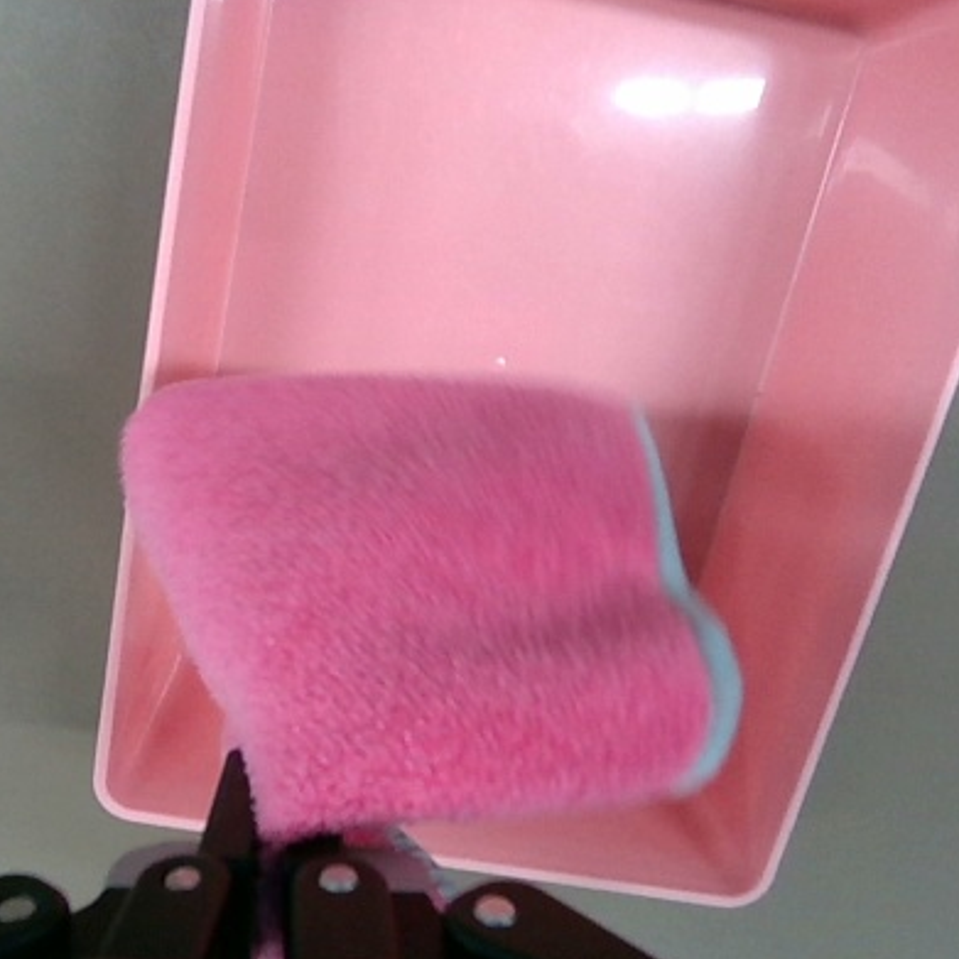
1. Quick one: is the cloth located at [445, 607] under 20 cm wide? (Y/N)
Y.
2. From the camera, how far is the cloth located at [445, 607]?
The depth is 5.7 in.
